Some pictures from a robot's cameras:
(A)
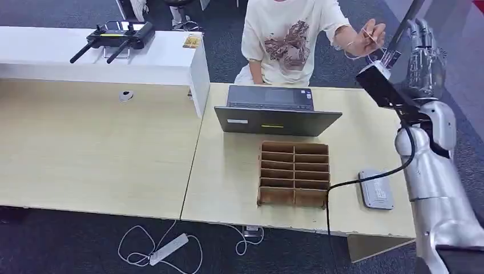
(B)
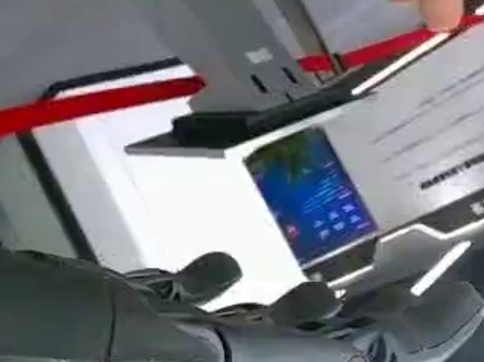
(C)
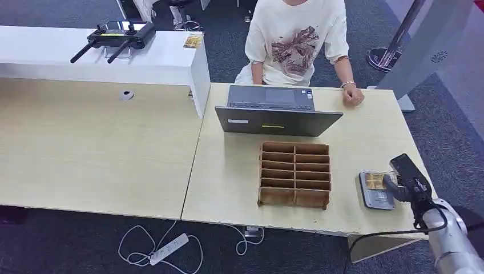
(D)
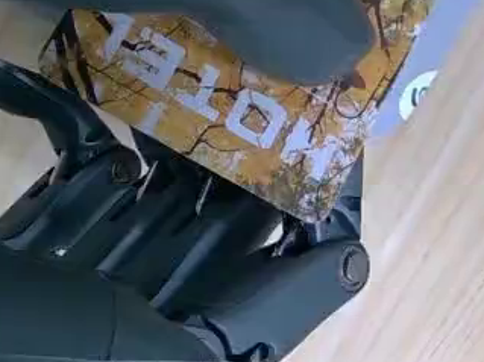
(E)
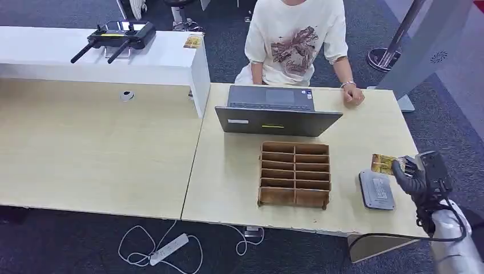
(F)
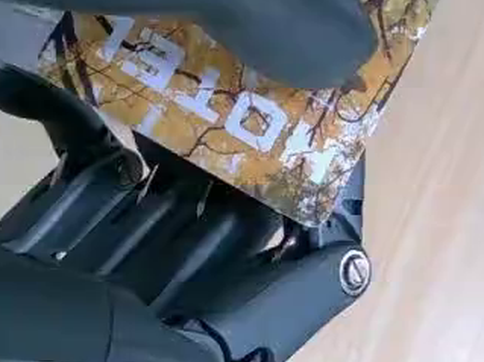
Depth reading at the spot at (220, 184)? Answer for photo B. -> 13.4 feet, roughly.
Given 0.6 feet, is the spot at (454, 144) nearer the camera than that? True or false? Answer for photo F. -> false
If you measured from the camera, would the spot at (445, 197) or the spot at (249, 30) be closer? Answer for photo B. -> The spot at (249, 30) is nearer.
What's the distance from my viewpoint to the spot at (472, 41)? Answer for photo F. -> The camera is 1.0 feet from the spot at (472, 41).
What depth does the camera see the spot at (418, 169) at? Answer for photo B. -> 27.4 feet or so.
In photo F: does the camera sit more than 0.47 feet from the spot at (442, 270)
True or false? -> true
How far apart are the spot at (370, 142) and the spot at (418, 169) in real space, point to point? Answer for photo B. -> ~2.4 feet
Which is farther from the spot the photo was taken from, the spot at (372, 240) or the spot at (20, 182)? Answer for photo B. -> The spot at (372, 240) is more distant.
